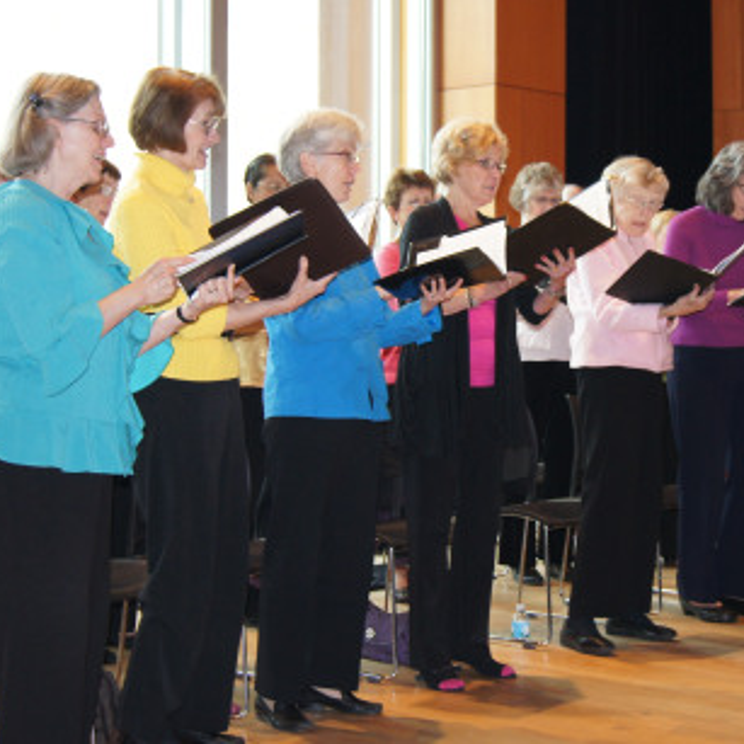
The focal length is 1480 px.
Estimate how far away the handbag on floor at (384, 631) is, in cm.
472.7
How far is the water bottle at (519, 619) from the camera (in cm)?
508.6
